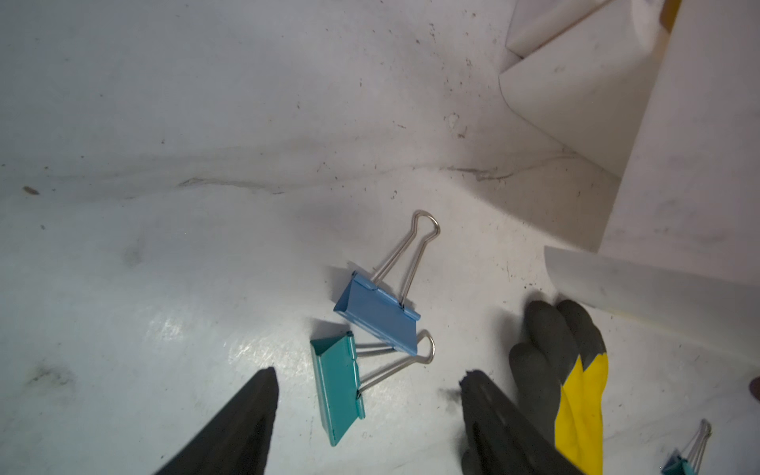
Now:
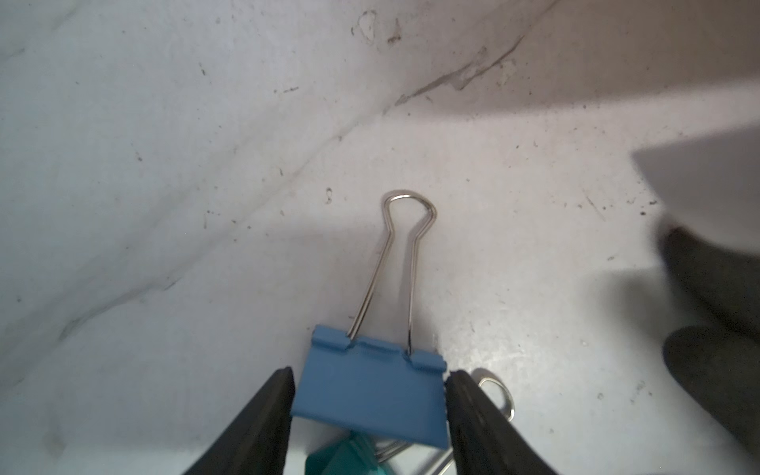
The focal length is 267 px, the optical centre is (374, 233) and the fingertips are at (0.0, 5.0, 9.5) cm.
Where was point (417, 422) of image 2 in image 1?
[400, 340]
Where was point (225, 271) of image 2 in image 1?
[316, 204]
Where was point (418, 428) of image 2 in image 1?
[401, 342]
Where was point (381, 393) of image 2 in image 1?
[385, 315]
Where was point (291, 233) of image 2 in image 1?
[364, 203]
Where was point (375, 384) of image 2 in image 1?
[383, 309]
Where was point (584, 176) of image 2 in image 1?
[510, 255]
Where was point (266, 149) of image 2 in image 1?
[373, 149]
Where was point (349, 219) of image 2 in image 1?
[398, 213]
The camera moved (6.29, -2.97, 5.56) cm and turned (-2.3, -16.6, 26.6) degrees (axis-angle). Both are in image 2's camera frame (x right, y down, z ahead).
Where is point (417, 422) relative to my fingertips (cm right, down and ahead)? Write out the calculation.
In image 1: (400, 340)
Lens distortion: small
Without the rotation = (400, 340) rotated by (2.3, 16.6, -26.6) degrees = (527, 295)
Shift in y = 295 - 422 = -127 px
Pixels from centre = 295 - 233 = 62 px
Depth = (focal length × move down - pixels from centre × move ahead) / shift = (267 × (-2.97) - 62 × 5.56) / (-127) = (-792.99 - 344.72) / (-127) = -1137.71 / (-127) = 9.0 cm
Right of the camera ≈ 1.5 cm
Down from the camera ≈ 6.0 cm
Offset = (right, down, depth) - fingertips = (1.5, 6.0, 9.0) - (0.0, 5.0, 9.5) = (1.5, 1.0, -0.5) cm
Between the fingers? yes
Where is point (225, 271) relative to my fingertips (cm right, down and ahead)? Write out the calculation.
In image 1: (316, 204)
Lens distortion: small
Without the rotation = (316, 204) rotated by (2.3, 16.6, -26.6) degrees = (382, 205)
Shift in x = 382 - 225 = 157 px
Pixels from centre = 382 - 374 = 8 px
Depth = (focal length × move right - pixels from centre × move ahead) / shift = (267 × 6.29 - 8 × 5.56) / 157 = (1679.43 - 44.48) / 157 = 1634.95 / 157 = 10.4 cm
Right of the camera = (x - centre x) × depth / focal length = (225 - 374) × 10.4 / 267 = -5.8 cm
Down from the camera = (y - centre y) × depth / focal length = (271 - 233) × 10.4 / 267 = 1.5 cm
Offset = (right, down, depth) - fingertips = (-5.8, 1.5, 10.4) - (0.0, 5.0, 9.5) = (-5.8, -3.5, 0.9) cm
Between the fingers? no
